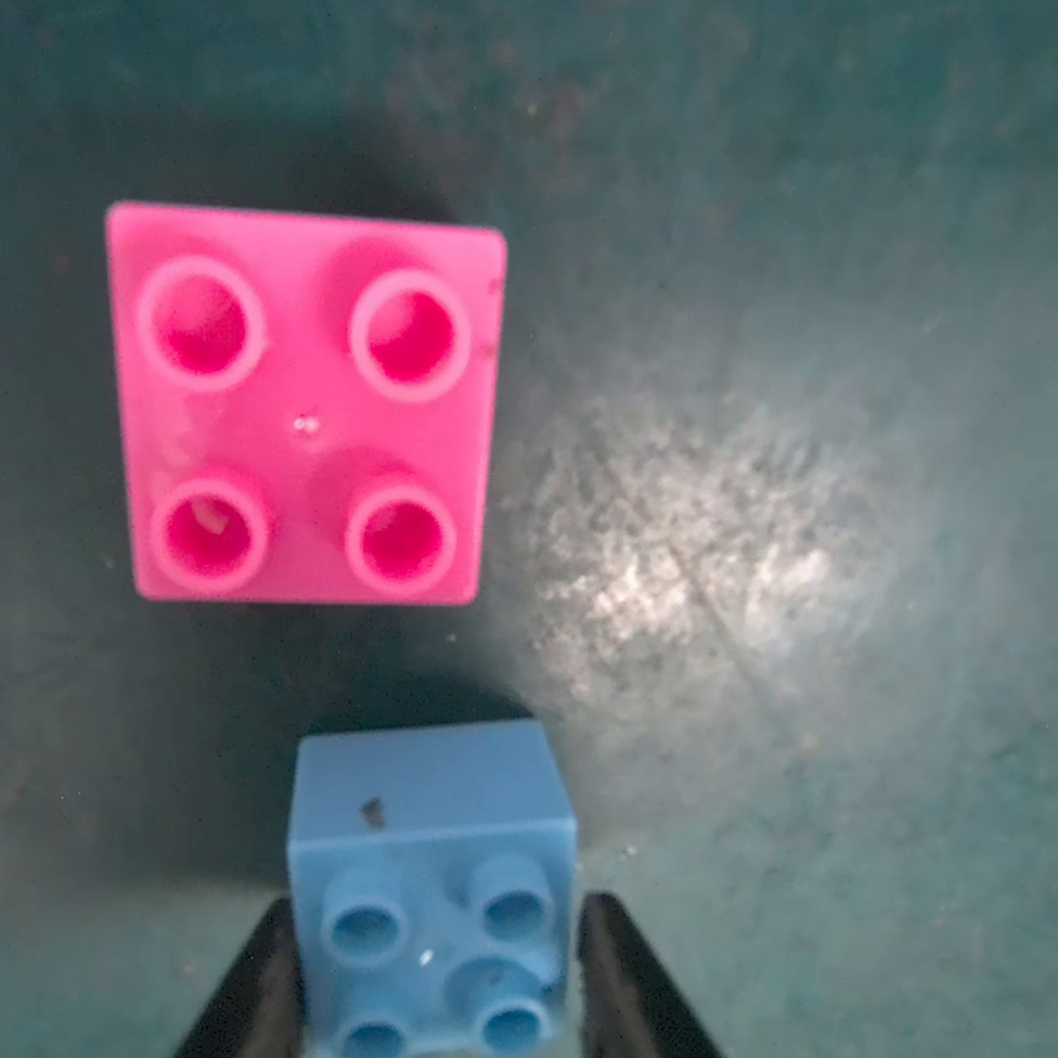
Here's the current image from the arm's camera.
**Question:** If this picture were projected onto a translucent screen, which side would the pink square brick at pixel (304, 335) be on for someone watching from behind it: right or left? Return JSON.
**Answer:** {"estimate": "right"}

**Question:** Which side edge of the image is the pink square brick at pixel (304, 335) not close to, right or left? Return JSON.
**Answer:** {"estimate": "right"}

